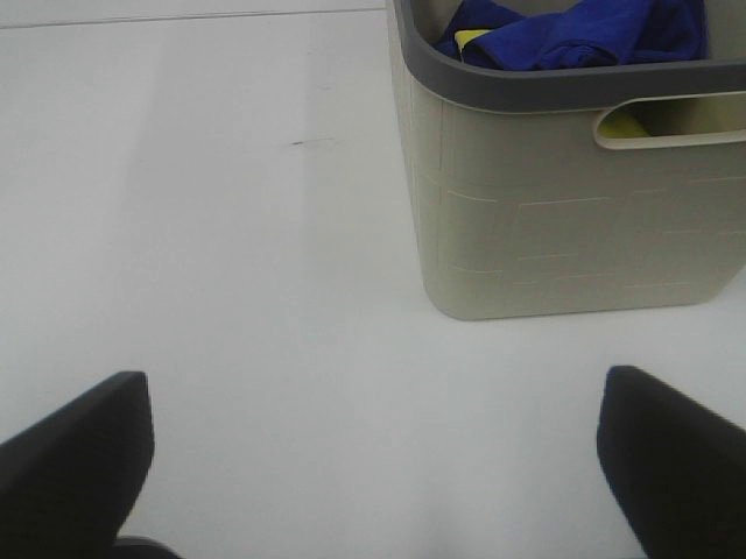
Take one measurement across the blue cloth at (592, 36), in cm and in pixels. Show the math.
Real size ≈ 23.1 cm
Endpoints: (443, 36), (708, 36)
Size in pixels = 708 − 443 = 265 px
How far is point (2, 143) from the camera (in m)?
0.553
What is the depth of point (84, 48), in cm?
65.2
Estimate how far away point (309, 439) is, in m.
0.367
